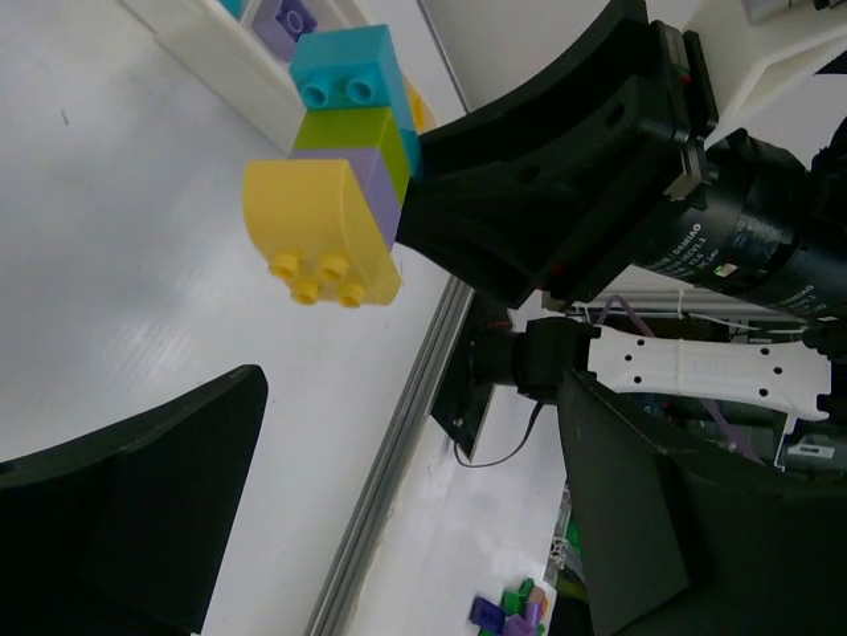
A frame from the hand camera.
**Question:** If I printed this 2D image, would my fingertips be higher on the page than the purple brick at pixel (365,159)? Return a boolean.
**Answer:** False.

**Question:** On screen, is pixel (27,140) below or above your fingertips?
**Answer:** Above.

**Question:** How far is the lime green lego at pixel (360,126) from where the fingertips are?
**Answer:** Roughly 0.086 m.

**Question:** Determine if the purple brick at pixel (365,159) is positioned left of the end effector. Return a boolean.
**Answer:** true

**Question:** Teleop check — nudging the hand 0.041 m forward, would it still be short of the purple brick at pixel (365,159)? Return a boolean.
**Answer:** true

